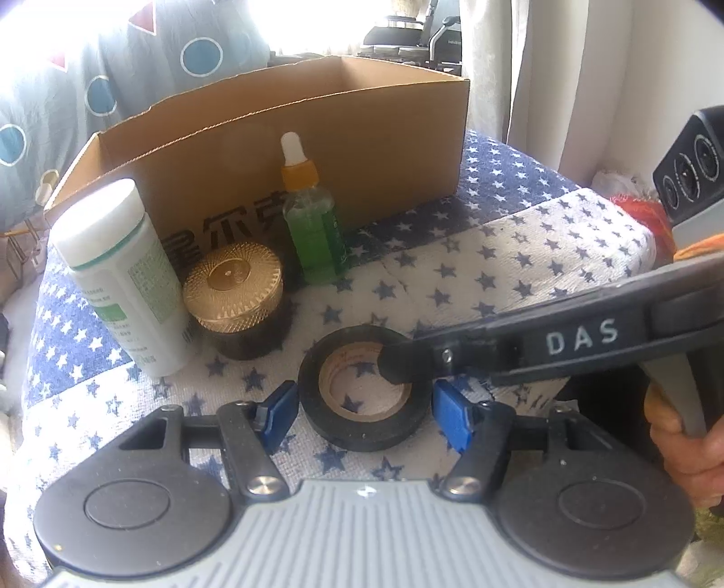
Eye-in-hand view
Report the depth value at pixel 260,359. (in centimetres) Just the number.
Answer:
18.5
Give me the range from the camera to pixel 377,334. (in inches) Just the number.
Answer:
6.4
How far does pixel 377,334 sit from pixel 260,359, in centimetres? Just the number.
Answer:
7.1
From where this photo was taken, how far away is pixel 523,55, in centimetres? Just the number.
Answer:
71.7
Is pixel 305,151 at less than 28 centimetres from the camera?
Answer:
yep
